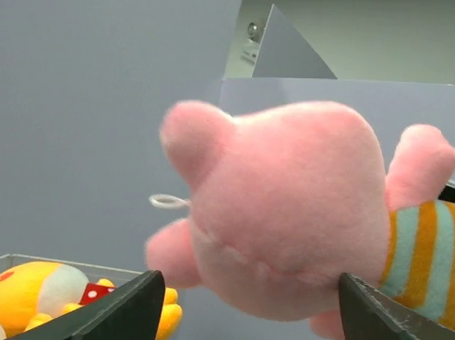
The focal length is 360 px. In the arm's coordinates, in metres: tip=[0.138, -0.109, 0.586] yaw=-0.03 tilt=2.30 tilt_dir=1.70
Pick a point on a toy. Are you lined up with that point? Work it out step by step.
Toy: pixel (295, 205)
Where the gripper would land if it went straight down: (250, 276)
Gap right in the image ≈ 0.011 m
Gap up in the image ≈ -0.015 m, after correcting for the viewing angle (in raw pixels, the point is above the landing spot)
Image right, in the arm's axes = (cos(yaw), sin(yaw)) = (cos(-0.03), sin(-0.03)) = (1.000, -0.030)
Image up, in the arm's axes = (-sin(yaw), cos(yaw)) = (0.030, 1.000)
Move = gap right · image right + gap up · image up = 0.011 · (1.000, -0.030) + (-0.015) · (0.030, 1.000) = (0.011, -0.015) m
Goal = tip + move = (0.138, -0.109) + (0.011, -0.015) = (0.149, -0.124) m
Distance to move = √(0.011² + (-0.015)²) = 0.019 m
Lined up (within 0.02 m)? 0.019 < 0.02, so yes
